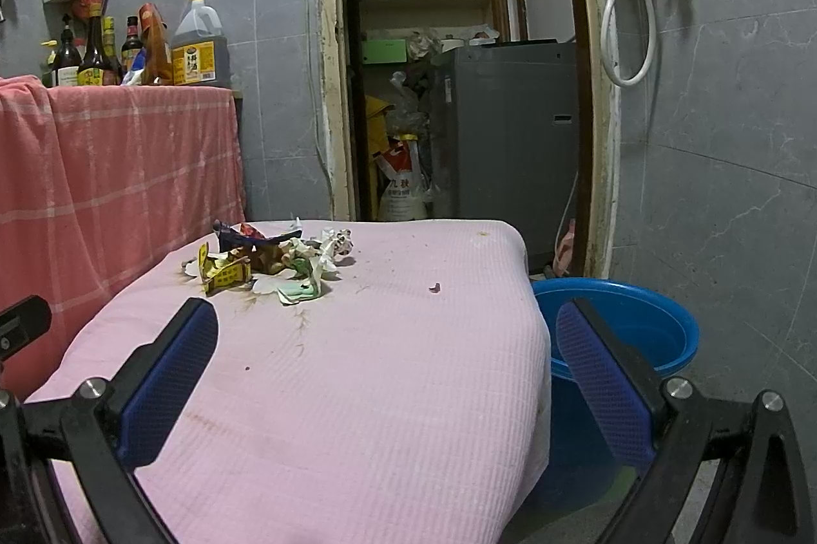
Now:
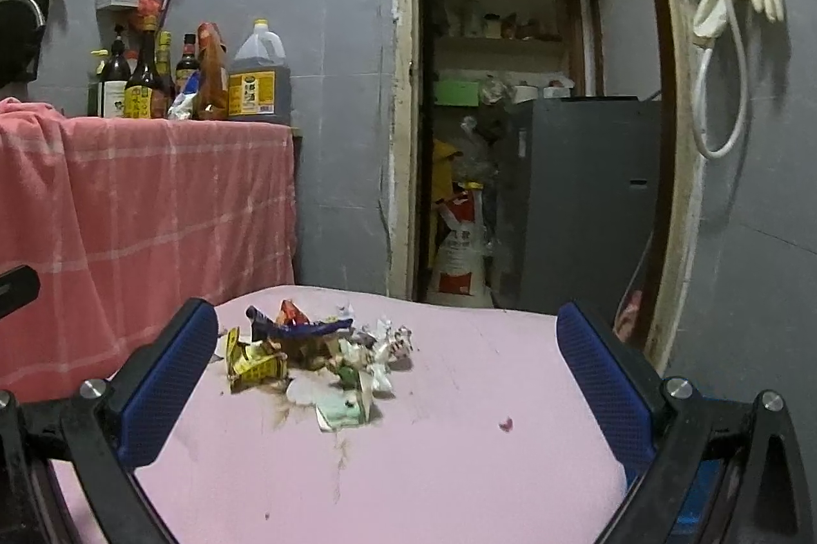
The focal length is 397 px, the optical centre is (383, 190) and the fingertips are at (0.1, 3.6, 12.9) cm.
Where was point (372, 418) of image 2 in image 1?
[323, 293]
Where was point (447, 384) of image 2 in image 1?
[384, 269]
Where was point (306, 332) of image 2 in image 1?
[263, 240]
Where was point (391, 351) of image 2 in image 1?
[335, 248]
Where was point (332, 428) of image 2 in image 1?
[292, 302]
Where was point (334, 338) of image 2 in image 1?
[287, 243]
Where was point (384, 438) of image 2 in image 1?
[335, 304]
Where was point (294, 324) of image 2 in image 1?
[253, 237]
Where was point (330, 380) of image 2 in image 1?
[287, 276]
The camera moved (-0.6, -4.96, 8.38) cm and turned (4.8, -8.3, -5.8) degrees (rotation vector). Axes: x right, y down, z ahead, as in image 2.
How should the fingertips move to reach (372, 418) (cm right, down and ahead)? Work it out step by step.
In image 1: (323, 293)
Lens distortion: too large to triangulate
Depth by eye: about 26.0 cm
Right of the camera: about -0.8 cm
Down from the camera: about 17.0 cm
Offset = (right, down, depth) - fingertips = (-0.8, 17.0, 26.0) - (0.1, 3.6, 12.9) = (-0.9, 13.4, 13.1) cm
Would closing now pinch that exact spot? no
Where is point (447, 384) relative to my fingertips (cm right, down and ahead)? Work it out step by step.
In image 1: (384, 269)
Lens distortion: too large to triangulate
Depth by eye: about 31.1 cm
Right of the camera: about 5.6 cm
Down from the camera: about 16.9 cm
Offset = (right, down, depth) - fingertips = (5.6, 16.9, 31.1) - (0.1, 3.6, 12.9) = (5.5, 13.3, 18.2) cm
Would closing now pinch that exact spot? no
